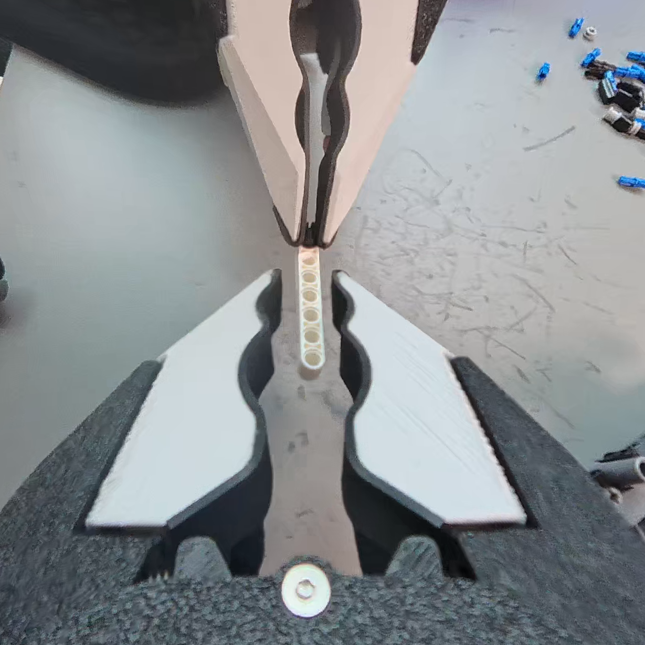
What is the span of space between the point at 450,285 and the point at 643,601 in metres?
0.17

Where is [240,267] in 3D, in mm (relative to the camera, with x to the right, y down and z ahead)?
(-40, -26, 200)

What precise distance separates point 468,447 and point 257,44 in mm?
125

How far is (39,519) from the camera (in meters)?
0.06

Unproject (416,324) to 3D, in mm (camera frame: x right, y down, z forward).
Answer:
(44, 0, 203)

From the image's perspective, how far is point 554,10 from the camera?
0.31m

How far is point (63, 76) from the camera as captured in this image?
0.23m

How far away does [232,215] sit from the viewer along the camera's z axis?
21.0 cm

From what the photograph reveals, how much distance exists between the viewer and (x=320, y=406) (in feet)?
0.60

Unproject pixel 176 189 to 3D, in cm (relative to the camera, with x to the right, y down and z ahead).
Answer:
(-7.4, -6.7, 21.1)

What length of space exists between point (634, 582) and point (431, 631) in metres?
0.03

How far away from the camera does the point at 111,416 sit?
79 millimetres

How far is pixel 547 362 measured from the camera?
206 mm

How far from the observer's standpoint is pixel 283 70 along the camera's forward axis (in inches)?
5.06

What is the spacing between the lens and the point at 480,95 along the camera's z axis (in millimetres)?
268
